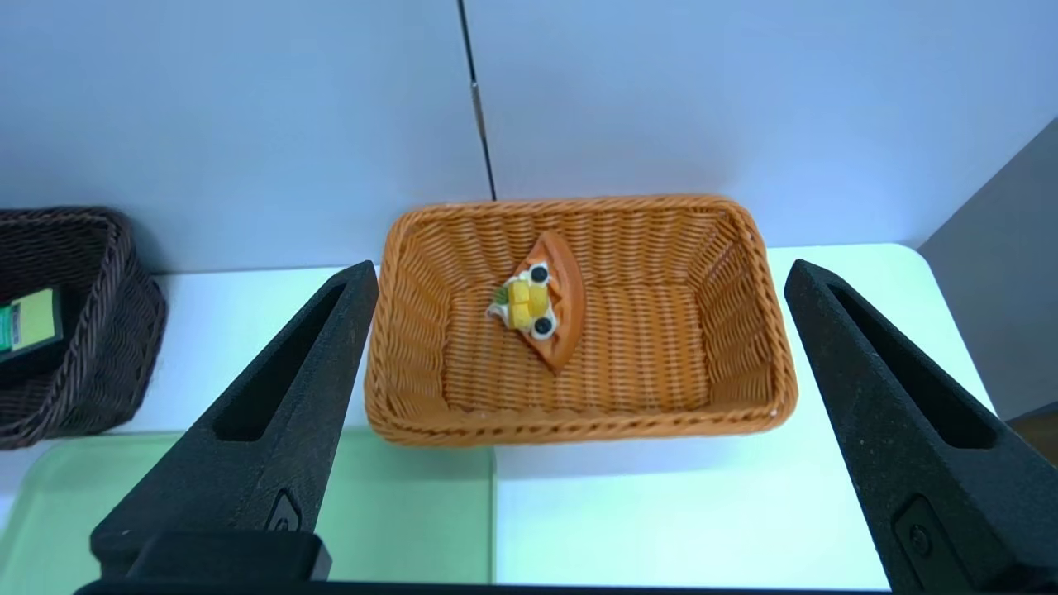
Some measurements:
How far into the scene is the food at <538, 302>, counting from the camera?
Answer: Close to 41.0 cm.
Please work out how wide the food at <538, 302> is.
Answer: The food at <538, 302>: about 6.8 cm.
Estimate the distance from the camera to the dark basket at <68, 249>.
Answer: The dark basket at <68, 249> sits about 46.0 cm away.
